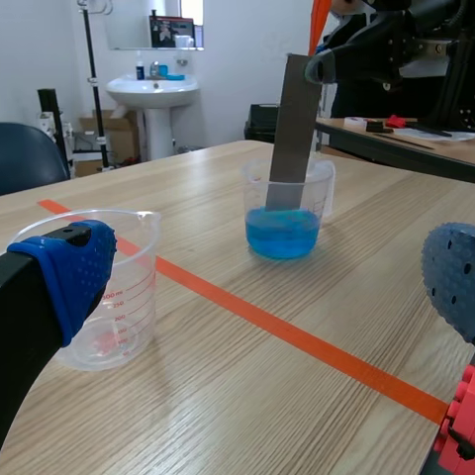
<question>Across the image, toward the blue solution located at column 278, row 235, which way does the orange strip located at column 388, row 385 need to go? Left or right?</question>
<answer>left</answer>
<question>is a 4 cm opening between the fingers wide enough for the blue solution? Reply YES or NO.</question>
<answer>NO</answer>
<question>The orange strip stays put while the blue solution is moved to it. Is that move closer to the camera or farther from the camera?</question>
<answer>closer</answer>
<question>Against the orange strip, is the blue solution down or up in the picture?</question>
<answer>up</answer>
